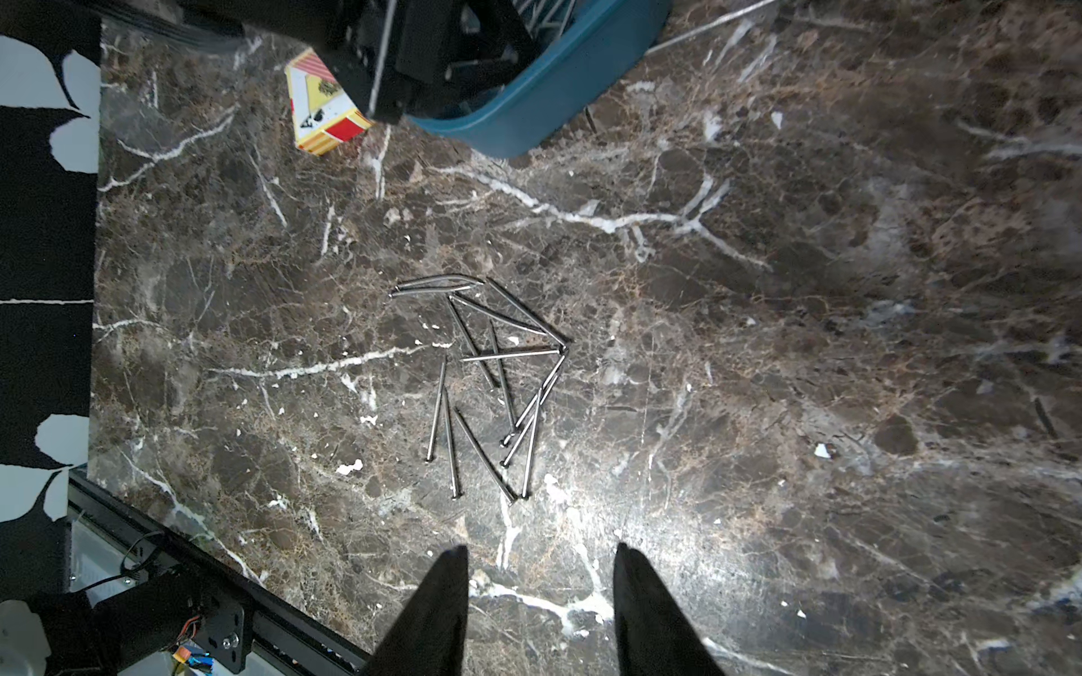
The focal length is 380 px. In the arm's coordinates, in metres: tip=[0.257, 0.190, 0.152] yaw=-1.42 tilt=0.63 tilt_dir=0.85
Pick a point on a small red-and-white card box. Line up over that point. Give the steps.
Small red-and-white card box: at (324, 117)
Going straight down, the gripper lands at: (640, 442)
Offset right in the picture: about -0.230 m
Offset up in the picture: about 0.216 m
Picture right, in the arm's axes = (cos(yaw), sin(yaw)) = (cos(-1.42), sin(-1.42)) = (0.150, -0.989)
Picture up, in the arm's axes = (-sin(yaw), cos(yaw)) = (0.989, 0.150)
Move = offset right * picture right + offset up * picture up = -0.230 * (0.150, -0.989) + 0.216 * (0.989, 0.150) = (0.179, 0.260) m
Target = tip + move = (0.257, 0.190) + (0.179, 0.260) = (0.436, 0.450) m
Length of the move = sqrt(0.179^2 + 0.260^2) = 0.316 m
Lined up before the move (within 0.02 m)? 0.316 >= 0.02, so no
